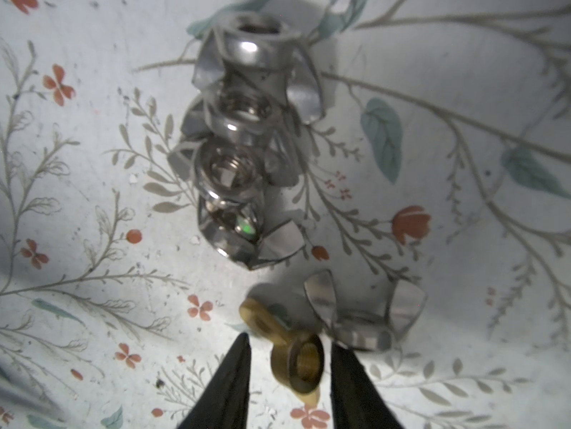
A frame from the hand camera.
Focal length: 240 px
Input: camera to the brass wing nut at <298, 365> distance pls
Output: About 8.8 cm.
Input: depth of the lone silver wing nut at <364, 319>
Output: About 8.2 cm.
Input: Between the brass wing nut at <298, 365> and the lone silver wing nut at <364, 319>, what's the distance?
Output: About 2.9 cm.
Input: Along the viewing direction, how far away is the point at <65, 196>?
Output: About 10.1 cm.
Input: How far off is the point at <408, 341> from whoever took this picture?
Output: About 8.9 cm.
